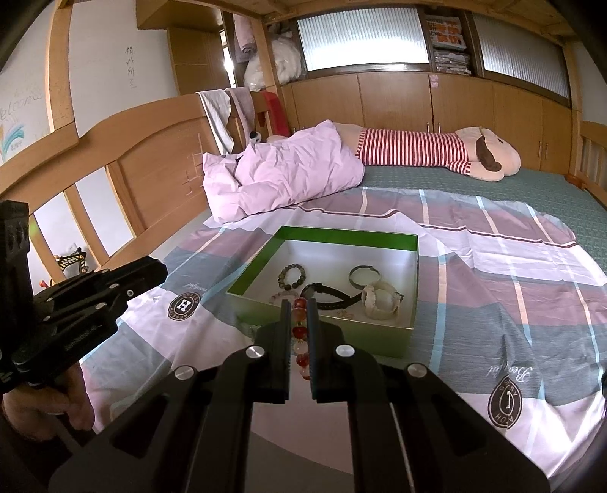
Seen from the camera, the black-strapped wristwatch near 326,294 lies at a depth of 15.6 inches.
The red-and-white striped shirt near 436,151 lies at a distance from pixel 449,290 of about 30.5 inches.
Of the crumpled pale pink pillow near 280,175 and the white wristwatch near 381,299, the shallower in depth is the white wristwatch.
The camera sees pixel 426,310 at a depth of 12.8 inches.
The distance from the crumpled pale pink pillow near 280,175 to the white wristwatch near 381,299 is 20.4 inches.
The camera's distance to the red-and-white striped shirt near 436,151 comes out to 32.8 inches.
